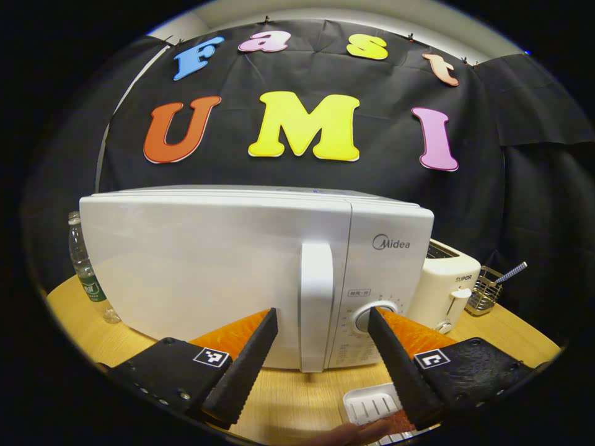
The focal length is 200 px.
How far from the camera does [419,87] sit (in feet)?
1.584

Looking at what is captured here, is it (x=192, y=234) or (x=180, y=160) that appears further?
(x=180, y=160)

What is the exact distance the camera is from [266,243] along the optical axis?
0.413 ft

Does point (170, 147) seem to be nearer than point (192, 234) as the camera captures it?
No

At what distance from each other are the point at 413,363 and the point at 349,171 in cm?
55.3

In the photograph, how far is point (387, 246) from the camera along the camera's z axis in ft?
0.406

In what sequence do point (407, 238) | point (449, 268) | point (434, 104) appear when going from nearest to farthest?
1. point (407, 238)
2. point (449, 268)
3. point (434, 104)

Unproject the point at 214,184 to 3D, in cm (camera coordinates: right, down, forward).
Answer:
(-25.3, -13.0, 54.9)

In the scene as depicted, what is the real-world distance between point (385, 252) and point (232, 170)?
534 mm

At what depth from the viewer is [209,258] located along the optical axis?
0.130m

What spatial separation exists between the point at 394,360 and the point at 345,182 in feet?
1.741

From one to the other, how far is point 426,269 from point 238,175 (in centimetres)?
53.3

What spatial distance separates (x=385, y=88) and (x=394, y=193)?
0.456m

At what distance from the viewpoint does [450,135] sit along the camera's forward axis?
1.618 ft

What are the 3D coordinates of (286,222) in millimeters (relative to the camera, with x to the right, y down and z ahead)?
(-7, -1, 122)

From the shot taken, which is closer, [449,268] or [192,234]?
[192,234]

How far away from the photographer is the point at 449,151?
1.635 ft

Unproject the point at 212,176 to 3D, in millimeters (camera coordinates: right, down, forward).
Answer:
(-262, -158, 547)

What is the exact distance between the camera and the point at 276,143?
0.541 meters

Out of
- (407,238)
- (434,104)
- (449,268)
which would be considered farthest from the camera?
(434,104)

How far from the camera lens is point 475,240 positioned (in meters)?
0.505

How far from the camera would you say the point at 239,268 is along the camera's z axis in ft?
0.431

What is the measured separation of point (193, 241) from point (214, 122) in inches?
23.09
